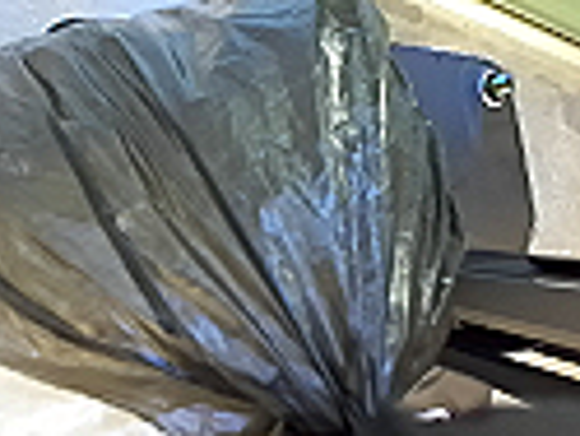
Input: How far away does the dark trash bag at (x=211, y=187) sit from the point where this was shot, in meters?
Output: 0.139 m
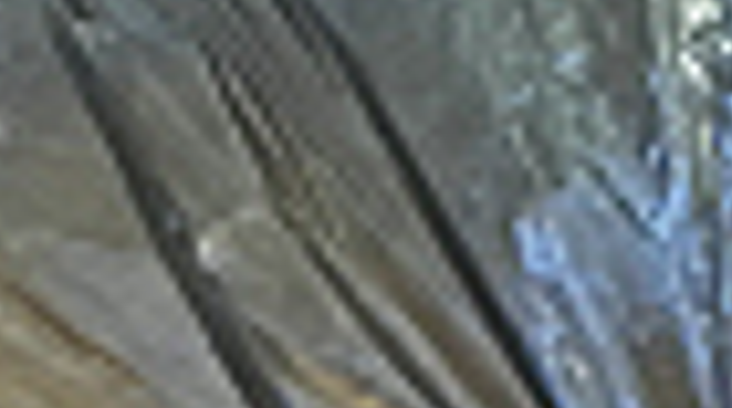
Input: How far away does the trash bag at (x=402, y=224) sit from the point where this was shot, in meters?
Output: 0.139 m
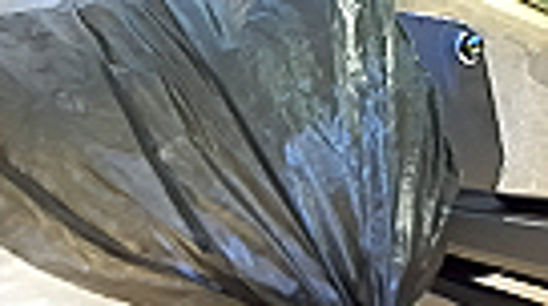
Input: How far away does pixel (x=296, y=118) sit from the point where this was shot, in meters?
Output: 0.134 m
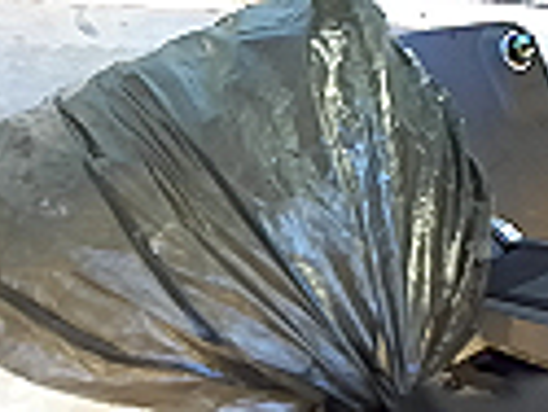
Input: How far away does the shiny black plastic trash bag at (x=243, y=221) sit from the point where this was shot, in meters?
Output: 0.141 m
